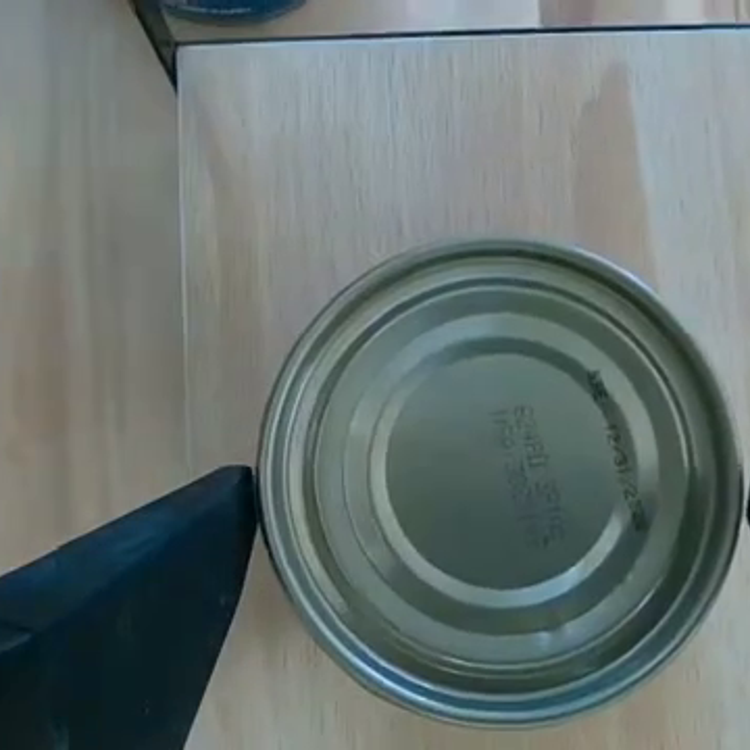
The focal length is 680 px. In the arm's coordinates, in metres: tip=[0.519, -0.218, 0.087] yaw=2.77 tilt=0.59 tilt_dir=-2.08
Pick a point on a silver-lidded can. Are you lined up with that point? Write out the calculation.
Silver-lidded can: at (501, 480)
Spot straight below the gripper: (512, 490)
Gap right in the picture ~ -0.002 m
Gap up in the picture ~ 0.002 m
Picture right, in the arm's axes = (cos(yaw), sin(yaw)) = (cos(2.77), sin(2.77)) = (-0.932, 0.363)
Picture up, in the arm's axes = (-sin(yaw), cos(yaw)) = (-0.363, -0.932)
Move = gap right * picture right + gap up * picture up = -0.002 * (-0.932, 0.363) + 0.002 * (-0.363, -0.932) = (0.001, -0.003) m
New position = tip + move = (0.519, -0.218) + (0.001, -0.003) = (0.520, -0.221) m
Length of the move = sqrt(0.001**2 + (-0.003)**2) = 0.003 m
Lined up (within 0.02 m)? 0.003 < 0.02, so yes
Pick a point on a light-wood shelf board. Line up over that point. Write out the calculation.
Light-wood shelf board: at (21, 313)
Spot straight below the gripper: (512, 490)
Gap right in the picture ~ -0.127 m
Gap up in the picture ~ 0.053 m
Picture right, in the arm's axes = (cos(yaw), sin(yaw)) = (cos(2.77), sin(2.77)) = (-0.932, 0.363)
Picture up, in the arm's axes = (-sin(yaw), cos(yaw)) = (-0.363, -0.932)
Move = gap right * picture right + gap up * picture up = -0.127 * (-0.932, 0.363) + 0.053 * (-0.363, -0.932) = (0.099, -0.095) m
New position = tip + move = (0.519, -0.218) + (0.099, -0.095) = (0.618, -0.313) m
Length of the move = sqrt(0.099**2 + (-0.095)**2) = 0.137 m
Lined up before moving (within 0.02 m)? 0.137 >= 0.02, so no
